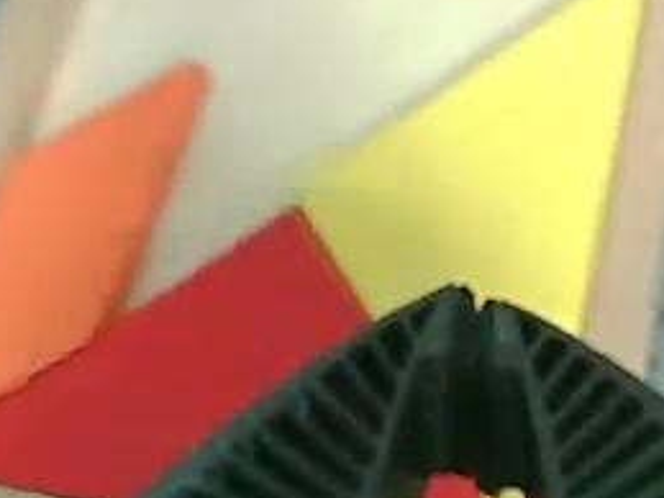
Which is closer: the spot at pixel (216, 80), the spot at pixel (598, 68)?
spot at pixel (598, 68)
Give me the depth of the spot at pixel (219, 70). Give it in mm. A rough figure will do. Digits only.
208
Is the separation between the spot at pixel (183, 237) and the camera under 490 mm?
yes
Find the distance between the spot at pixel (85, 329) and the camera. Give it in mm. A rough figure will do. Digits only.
193
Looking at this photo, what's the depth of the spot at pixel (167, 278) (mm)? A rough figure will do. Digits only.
199
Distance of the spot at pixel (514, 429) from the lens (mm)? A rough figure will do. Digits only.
115
